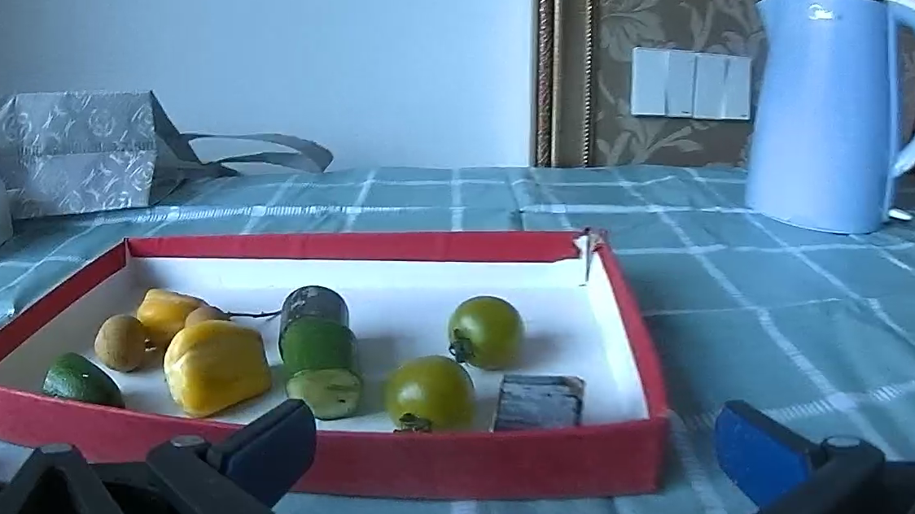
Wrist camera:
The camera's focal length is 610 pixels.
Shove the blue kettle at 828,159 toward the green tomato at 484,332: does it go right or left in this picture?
Left.

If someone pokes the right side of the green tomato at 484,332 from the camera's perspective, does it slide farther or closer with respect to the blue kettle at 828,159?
Farther.

